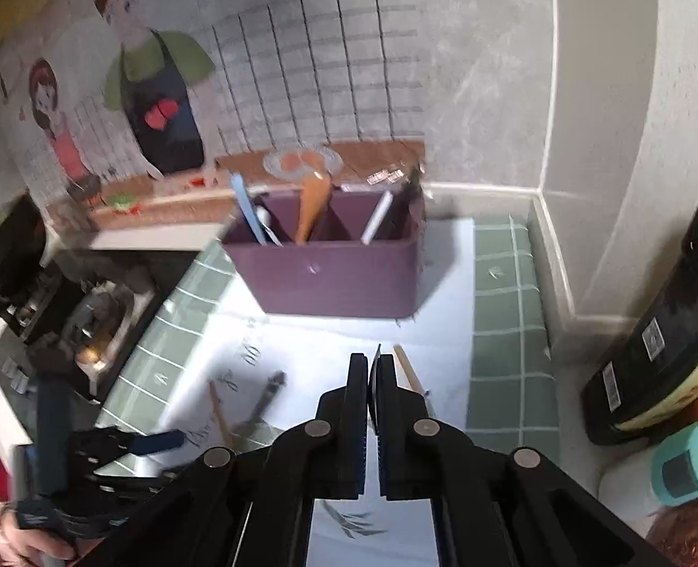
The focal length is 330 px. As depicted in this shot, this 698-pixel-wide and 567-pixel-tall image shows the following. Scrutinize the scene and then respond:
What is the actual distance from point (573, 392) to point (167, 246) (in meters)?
0.62

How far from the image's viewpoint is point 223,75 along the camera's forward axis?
337 millimetres

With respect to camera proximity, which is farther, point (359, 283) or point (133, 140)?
point (133, 140)

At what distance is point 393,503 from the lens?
0.687ft

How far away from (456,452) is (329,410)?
39mm

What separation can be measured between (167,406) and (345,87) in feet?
1.33

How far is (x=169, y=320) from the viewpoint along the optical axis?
0.37 meters

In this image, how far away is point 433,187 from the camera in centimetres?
39.0

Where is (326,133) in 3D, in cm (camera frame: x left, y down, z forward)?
(3.1, -18.6, 37.6)

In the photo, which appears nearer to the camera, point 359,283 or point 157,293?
point 359,283

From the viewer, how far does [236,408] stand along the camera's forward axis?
29.1 cm

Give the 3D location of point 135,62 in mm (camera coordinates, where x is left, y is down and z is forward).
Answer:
(334, -330, 328)

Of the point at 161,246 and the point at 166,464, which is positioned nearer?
the point at 166,464

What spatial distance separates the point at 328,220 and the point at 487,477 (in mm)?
297

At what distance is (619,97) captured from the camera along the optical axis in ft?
0.42

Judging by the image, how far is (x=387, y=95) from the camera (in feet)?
1.05

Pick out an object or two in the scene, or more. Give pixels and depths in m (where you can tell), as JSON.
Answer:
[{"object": "holder", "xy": [332, 264], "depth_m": 0.282}, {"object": "dark bottle", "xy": [692, 322]}, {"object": "teal-capped container", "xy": [687, 460]}]

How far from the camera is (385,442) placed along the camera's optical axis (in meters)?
0.08
